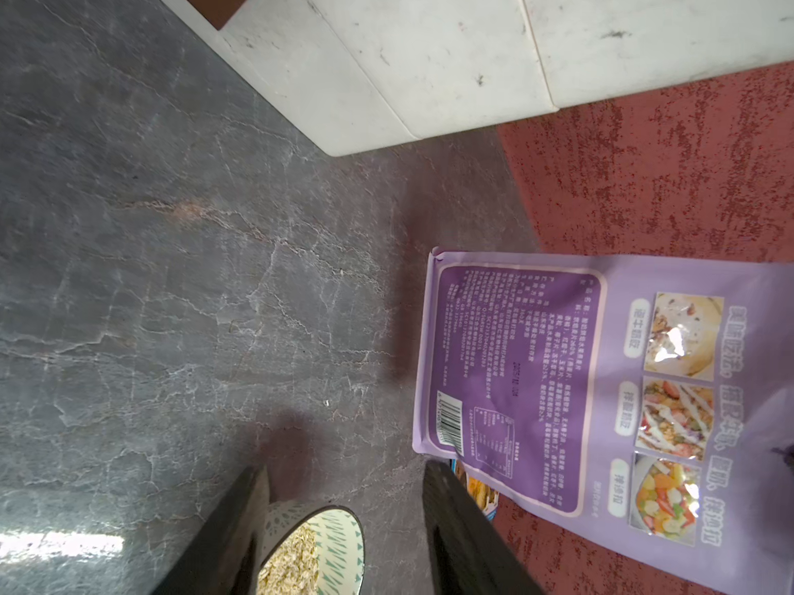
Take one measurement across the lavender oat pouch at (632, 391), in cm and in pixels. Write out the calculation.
Actual size ≈ 16.4 cm
Opposite edges: (626, 554), (638, 256)
Size in the image = sqrt((638 - 626)^2 + (554 - 256)^2) = 298 px
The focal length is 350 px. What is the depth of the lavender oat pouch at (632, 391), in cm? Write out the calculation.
Distance from the camera = focal length * actual size / size in the image = 350 * 16.4 / 298 = 19.3 cm
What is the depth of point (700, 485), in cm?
18.0
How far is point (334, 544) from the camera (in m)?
0.248
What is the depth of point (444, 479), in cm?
8.5
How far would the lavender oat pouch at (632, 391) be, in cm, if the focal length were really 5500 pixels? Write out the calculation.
Distance from the camera = focal length * actual size / size in the image = 5500 * 16.4 / 298 = 302.7 cm
